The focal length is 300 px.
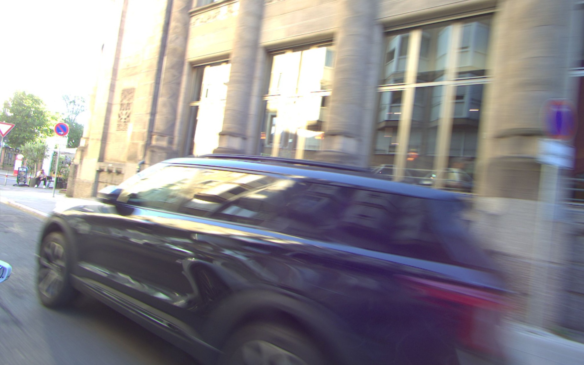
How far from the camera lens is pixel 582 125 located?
4.14 m

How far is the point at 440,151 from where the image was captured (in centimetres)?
606

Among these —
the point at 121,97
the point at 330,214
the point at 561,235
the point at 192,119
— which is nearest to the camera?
the point at 330,214

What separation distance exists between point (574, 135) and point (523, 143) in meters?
0.61

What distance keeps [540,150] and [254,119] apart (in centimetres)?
643

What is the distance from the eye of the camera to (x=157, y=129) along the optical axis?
33.2ft

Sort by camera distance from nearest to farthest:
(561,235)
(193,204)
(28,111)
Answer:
(193,204)
(561,235)
(28,111)

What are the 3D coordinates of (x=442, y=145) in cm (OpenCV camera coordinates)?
(301, -88, 606)

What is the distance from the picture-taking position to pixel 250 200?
78.4 inches

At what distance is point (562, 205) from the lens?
4521 millimetres

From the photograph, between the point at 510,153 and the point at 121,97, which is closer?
the point at 510,153

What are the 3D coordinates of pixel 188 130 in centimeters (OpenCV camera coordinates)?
(-371, -204, 1061)

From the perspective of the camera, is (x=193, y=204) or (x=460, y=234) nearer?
(x=460, y=234)

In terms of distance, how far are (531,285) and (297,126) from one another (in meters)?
19.4

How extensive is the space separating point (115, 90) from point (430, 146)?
39.0ft

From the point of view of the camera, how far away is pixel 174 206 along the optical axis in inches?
99.4

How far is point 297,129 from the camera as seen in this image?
2257 centimetres

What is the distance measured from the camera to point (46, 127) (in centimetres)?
3637

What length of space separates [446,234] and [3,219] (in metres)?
9.73

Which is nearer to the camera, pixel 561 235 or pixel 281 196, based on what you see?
pixel 281 196

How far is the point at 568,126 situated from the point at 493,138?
1.15 meters

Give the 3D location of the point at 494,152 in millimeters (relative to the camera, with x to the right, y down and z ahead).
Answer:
(3577, -655, 5335)

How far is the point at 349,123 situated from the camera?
649cm
